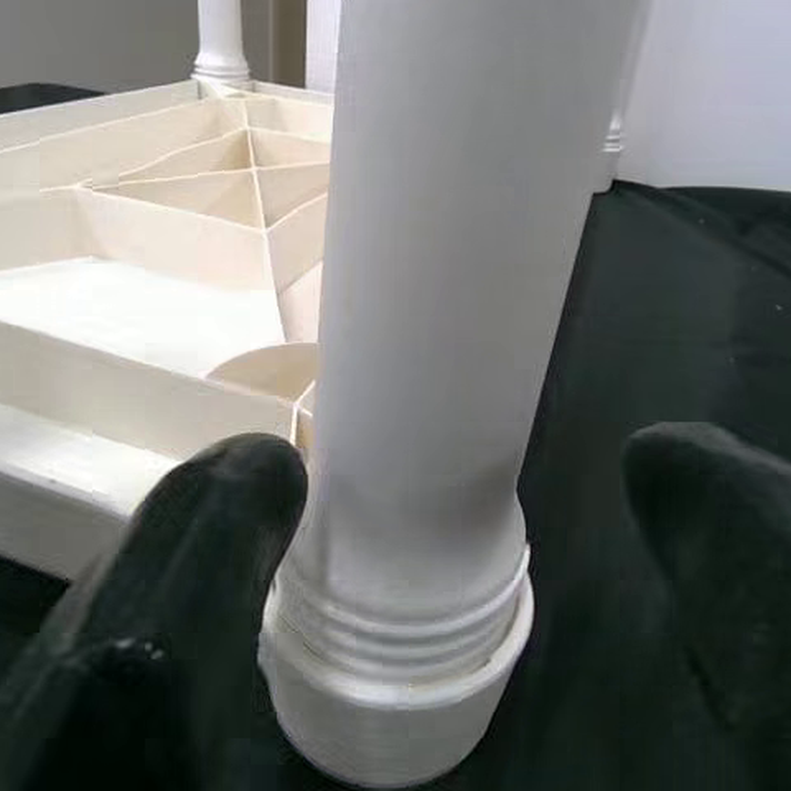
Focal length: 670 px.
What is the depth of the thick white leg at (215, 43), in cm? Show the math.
Physical size ~ 3.4 cm
Edges: (200, 43), (243, 43)
Size in pixels = 243 - 200 = 43 px
Distance = focal length * physical size / size in pixels = 670 * 3.4 / 43 = 53.0 cm
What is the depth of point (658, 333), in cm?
31.7
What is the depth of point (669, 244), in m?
0.424
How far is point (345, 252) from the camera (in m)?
0.087
